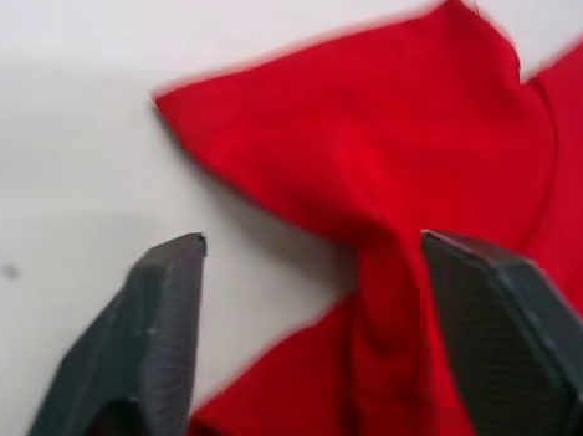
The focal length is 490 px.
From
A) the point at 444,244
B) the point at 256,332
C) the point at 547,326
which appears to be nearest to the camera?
the point at 547,326

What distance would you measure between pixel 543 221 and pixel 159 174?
0.113m

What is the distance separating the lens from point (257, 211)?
12.5 centimetres

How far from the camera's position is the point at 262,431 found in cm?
10.2

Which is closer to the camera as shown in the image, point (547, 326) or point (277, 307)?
point (547, 326)

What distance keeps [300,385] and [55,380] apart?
0.059 metres

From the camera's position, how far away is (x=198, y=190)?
0.131 meters

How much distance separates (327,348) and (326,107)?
71 millimetres

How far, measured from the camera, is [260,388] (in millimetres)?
107

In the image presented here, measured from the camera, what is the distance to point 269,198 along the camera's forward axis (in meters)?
0.120

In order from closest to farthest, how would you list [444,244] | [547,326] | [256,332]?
1. [547,326]
2. [444,244]
3. [256,332]

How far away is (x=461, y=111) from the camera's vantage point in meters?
0.156

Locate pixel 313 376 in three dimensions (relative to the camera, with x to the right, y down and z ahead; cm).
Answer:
(0.5, 3.5, 10.9)

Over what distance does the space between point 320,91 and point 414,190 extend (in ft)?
0.145

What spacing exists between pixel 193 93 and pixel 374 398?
0.299ft

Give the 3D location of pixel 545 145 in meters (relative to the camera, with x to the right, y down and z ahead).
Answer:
(0.078, -0.022, 0.154)

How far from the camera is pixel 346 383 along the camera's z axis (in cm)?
10.9

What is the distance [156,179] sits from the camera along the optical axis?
0.420 ft

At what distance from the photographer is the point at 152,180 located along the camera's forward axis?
12.8 centimetres

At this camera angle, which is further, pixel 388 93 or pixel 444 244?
pixel 388 93

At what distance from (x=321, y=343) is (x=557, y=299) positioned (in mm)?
56

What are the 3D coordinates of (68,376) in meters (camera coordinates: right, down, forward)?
(-0.028, 0.020, 0.061)
